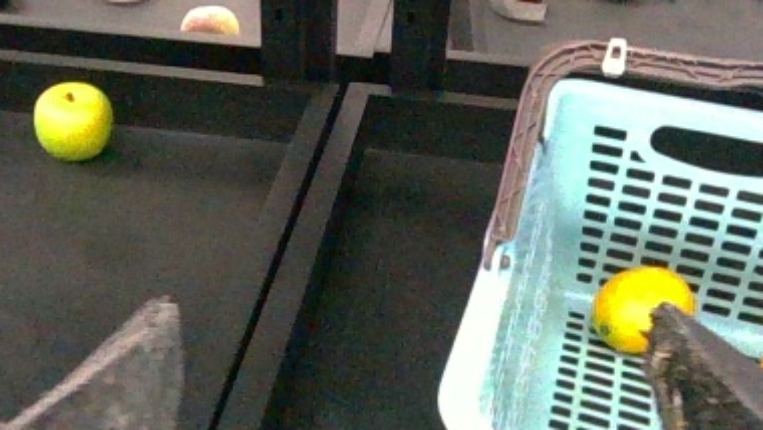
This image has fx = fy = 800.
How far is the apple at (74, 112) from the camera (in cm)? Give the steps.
Real span ≈ 8.9 cm
Opposite edges: (74, 81), (74, 161)
Span in the image = 161 - 81 = 80 px
Distance = focal length × real span / span in the image = 800 × 8.9 / 80 = 89.0 cm
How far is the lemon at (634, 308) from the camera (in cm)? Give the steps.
Real span ≈ 7.9 cm
Opposite edges: (600, 334), (679, 276)
Span in the image = √((679 - 600)² + (334 - 276)²) = 98 px
Distance = focal length × real span / span in the image = 800 × 7.9 / 98 = 64.5 cm
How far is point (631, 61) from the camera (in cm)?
43.6
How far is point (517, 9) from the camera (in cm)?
122.4
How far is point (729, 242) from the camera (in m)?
0.636
